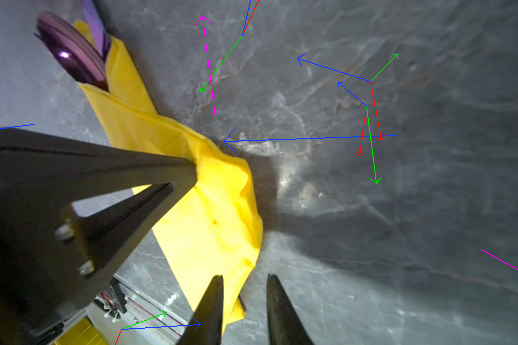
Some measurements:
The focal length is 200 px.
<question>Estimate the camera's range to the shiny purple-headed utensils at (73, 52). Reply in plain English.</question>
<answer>From the look of it, the shiny purple-headed utensils at (73, 52) are 0.112 m from the camera.</answer>
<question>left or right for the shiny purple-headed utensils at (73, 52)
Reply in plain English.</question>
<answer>With respect to the fingers, the shiny purple-headed utensils at (73, 52) are located on the left.</answer>
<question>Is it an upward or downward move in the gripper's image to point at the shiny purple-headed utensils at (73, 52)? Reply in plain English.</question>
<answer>In this camera frame, the fingers aim at the shiny purple-headed utensils at (73, 52) once they move up.</answer>
